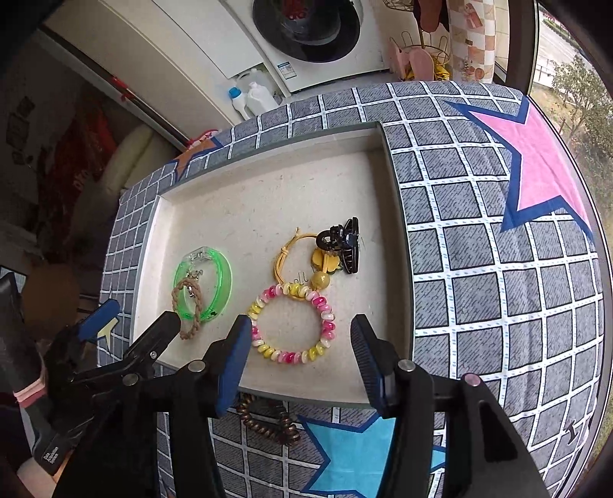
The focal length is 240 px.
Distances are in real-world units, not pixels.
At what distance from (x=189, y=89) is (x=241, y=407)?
1.15m

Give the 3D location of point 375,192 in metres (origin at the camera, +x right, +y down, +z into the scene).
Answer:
(0.063, -0.058, 0.184)

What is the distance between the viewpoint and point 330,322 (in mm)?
164

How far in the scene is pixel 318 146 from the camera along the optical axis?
201mm

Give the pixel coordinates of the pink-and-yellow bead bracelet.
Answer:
(293, 324)

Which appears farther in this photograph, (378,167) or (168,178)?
(168,178)

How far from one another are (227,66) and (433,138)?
4.304 feet

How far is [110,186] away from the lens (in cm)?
77.5

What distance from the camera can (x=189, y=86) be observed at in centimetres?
73.8

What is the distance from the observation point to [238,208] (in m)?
0.24

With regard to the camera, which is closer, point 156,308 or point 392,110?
point 392,110

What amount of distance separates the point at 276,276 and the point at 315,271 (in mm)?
32

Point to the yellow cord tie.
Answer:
(303,257)

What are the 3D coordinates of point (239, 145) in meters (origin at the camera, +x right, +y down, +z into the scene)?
(-0.080, -0.154, 0.277)

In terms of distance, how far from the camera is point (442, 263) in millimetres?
152

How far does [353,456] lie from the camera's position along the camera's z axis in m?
0.13

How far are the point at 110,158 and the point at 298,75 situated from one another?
108.8cm

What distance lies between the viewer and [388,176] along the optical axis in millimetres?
183

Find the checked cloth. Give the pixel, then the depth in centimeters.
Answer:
(498, 268), 12.9 centimeters

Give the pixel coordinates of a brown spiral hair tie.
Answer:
(268, 418)

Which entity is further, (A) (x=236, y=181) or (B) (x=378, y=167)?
(A) (x=236, y=181)
